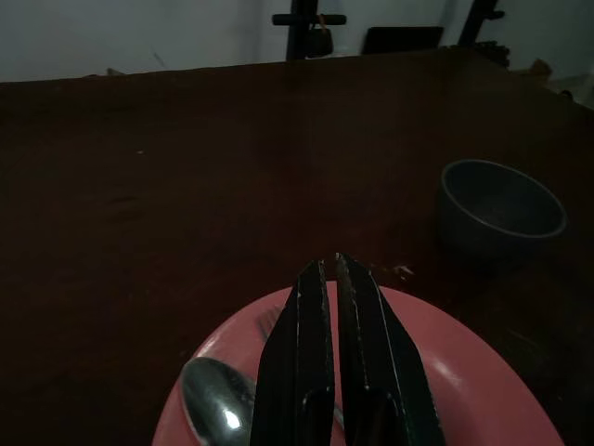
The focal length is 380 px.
line length the surface at 455,169 to the surface at 127,251 = 277 mm.
the surface at 127,251 distance to camera = 285 mm.
depth reading for the surface at 151,197 = 331 mm.
the surface at 455,169 depth (from camera) = 329 mm.
distant one of the surface at 342,205, the surface at 235,291 = The surface at 342,205.
the surface at 258,410 depth from viewpoint = 68 mm.
sensor-to-surface at 196,259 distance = 287 mm.
